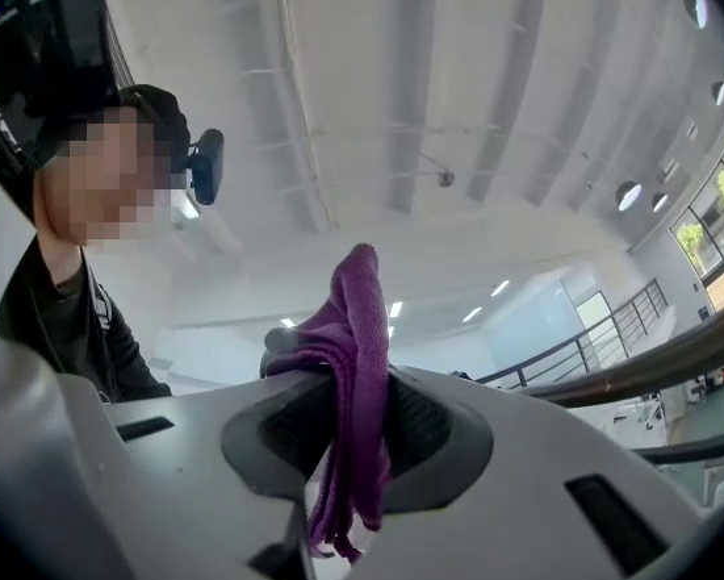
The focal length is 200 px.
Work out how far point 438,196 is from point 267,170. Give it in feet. 8.9ft
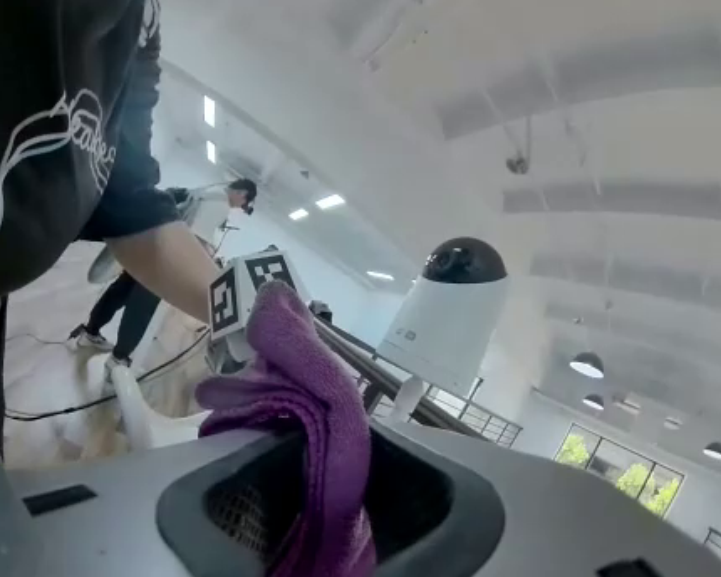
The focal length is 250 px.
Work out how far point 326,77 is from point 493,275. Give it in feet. 9.6ft
